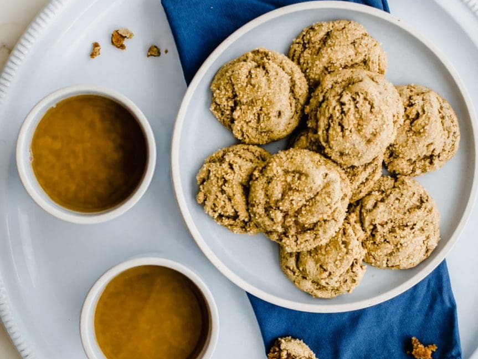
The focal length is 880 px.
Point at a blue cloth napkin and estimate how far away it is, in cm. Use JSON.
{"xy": [346, 330], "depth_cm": 63.8}
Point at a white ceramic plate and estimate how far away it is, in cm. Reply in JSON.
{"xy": [214, 137], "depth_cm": 60.2}
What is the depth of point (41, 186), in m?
0.577
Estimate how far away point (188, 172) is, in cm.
59.6
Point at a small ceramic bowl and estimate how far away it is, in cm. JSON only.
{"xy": [27, 156], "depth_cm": 56.5}
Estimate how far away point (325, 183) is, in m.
0.571
